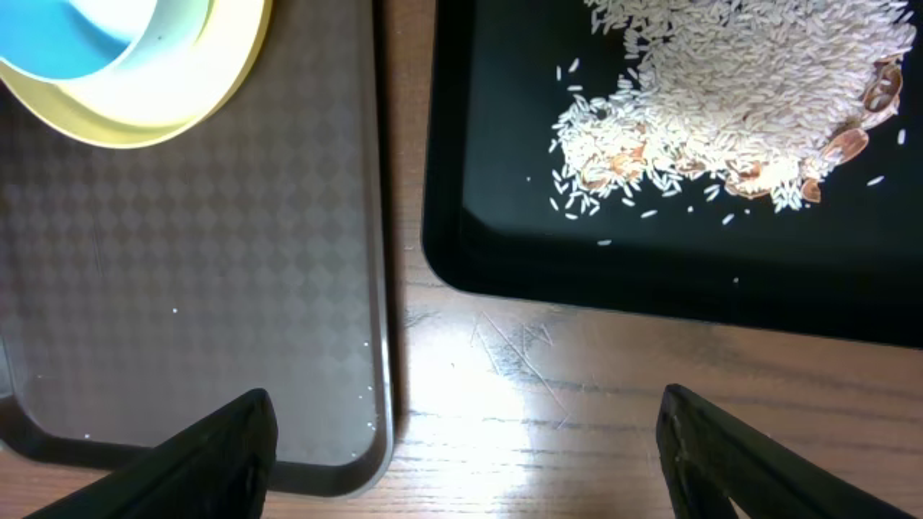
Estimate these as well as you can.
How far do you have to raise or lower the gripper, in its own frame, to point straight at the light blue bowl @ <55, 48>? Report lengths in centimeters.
7.0cm up

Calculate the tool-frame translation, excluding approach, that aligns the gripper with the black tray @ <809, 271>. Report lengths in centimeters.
16.6cm to the right, 2.6cm down

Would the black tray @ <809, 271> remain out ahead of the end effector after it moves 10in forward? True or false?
False

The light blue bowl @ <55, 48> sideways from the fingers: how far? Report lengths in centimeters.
21.3cm to the left

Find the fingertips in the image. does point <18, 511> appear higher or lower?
Lower

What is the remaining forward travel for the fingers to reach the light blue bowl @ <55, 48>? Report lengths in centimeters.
Around 19.5cm

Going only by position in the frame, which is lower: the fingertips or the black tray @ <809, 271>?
The fingertips

